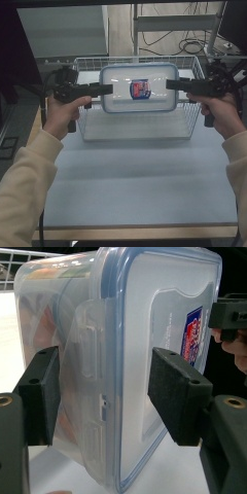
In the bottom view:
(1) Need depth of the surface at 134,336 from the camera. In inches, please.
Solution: 4.7 inches, roughly.
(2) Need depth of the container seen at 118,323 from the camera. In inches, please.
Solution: 3.9 inches, roughly.
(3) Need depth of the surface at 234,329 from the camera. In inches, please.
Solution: 10.9 inches, roughly.
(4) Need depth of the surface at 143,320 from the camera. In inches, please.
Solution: 5.1 inches, roughly.
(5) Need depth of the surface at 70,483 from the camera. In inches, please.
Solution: 13.6 inches, roughly.
